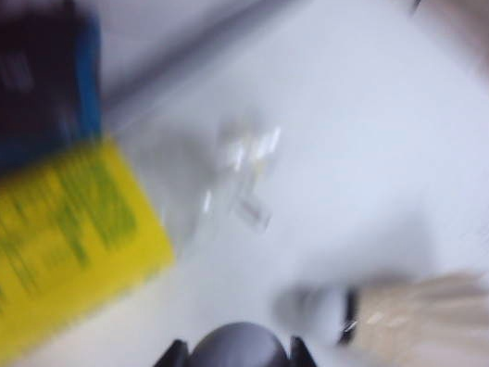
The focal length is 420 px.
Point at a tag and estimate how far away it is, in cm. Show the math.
Position in the image: (72, 233)
Endpoints: (2, 180), (81, 315)
Size in the image = √((81 - 2)² + (315 - 180)²) = 156 px
Real size ≈ 5.7 cm
Depth = focal length · real size / size in the image = 420 · 5.7 / 156 = 15.3 cm
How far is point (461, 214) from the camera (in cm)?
26.8
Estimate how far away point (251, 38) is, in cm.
26.0
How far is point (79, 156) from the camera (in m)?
0.161
